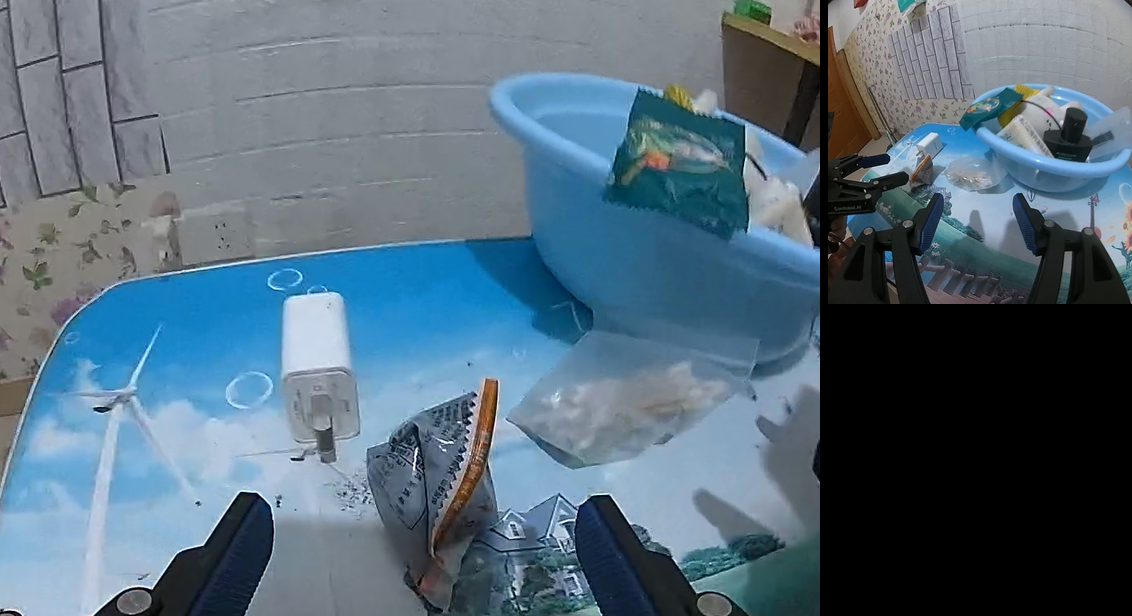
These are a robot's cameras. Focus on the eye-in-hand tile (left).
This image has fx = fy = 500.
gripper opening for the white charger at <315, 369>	25 millimeters
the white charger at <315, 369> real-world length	66 millimeters
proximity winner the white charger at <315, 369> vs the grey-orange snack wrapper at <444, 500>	the grey-orange snack wrapper
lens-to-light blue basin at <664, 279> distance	186 millimeters
